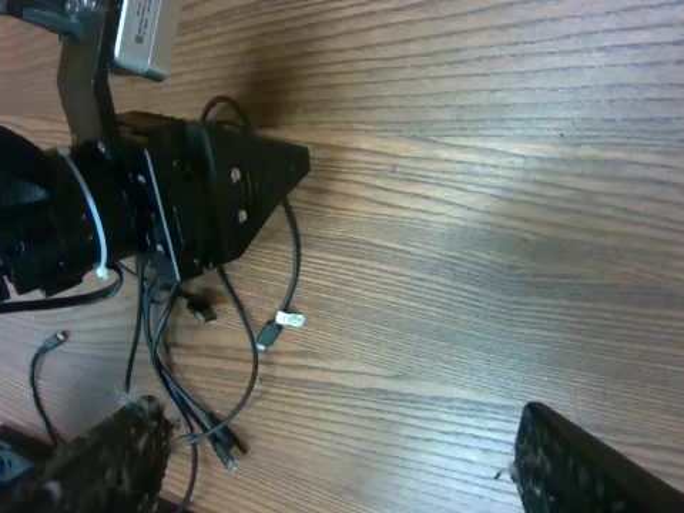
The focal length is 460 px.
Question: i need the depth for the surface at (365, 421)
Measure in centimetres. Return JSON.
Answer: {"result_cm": 34.8}

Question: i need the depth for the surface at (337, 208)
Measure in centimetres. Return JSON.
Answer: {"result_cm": 32.2}

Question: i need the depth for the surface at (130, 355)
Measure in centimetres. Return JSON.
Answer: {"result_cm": 44.3}

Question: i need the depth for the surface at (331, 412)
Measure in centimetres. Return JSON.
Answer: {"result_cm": 35.9}

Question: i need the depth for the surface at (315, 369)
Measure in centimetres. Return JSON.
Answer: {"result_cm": 35.8}

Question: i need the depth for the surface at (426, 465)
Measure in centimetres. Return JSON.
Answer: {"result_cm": 33.3}

